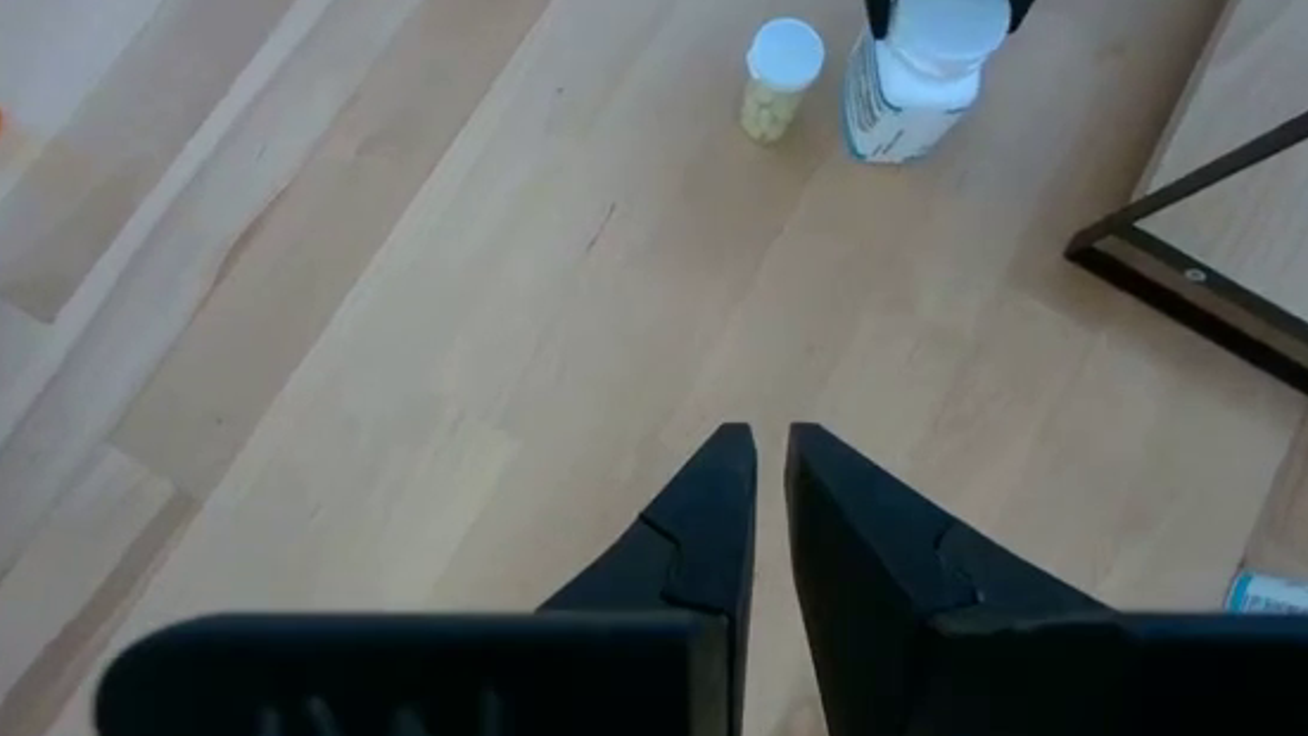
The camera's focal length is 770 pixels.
Which is narrower when measured in real life, the chunky white bottle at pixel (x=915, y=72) or the round white cap at pixel (x=784, y=60)? -> round white cap
In the wrist camera's frame, what's the left/right, up/down and forward/back translation from the chunky white bottle at pixel (x=915, y=72) to the round white cap at pixel (x=784, y=60)? (Unit: centimetres) -> 4.6 to the left; 0.5 up; 0.4 forward
